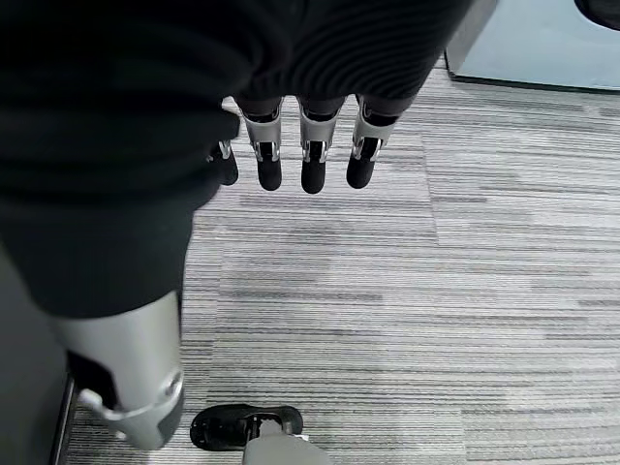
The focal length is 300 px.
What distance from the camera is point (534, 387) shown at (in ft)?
1.78

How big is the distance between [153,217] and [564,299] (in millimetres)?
783

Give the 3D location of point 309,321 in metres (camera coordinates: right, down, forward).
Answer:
(0.028, 0.140, 0.573)

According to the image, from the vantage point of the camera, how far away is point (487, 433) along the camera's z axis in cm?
51.8

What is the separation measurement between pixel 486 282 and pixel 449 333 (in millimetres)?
134

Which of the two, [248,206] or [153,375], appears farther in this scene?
[248,206]

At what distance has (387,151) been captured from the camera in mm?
704

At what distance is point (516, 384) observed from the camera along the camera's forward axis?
1.788 feet

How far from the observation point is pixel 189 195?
0.223 ft

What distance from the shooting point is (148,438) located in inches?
3.51

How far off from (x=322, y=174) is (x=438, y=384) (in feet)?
1.67

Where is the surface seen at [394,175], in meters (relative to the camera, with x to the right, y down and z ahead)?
(0.224, -0.159, 0.683)

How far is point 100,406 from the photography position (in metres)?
0.08

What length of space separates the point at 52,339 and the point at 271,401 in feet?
1.16

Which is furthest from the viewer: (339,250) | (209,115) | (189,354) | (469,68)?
(469,68)

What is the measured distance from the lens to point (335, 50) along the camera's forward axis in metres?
0.07

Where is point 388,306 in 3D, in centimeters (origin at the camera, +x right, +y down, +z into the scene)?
(18.1, 11.5, 58.5)

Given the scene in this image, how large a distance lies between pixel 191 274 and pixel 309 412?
33.3 cm

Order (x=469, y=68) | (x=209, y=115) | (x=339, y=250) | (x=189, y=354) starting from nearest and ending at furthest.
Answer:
(x=209, y=115), (x=189, y=354), (x=339, y=250), (x=469, y=68)

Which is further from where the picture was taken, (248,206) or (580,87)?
(580,87)

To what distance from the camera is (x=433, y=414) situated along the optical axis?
1.726 ft

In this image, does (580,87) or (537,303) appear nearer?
(537,303)

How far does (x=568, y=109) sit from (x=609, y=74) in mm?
106
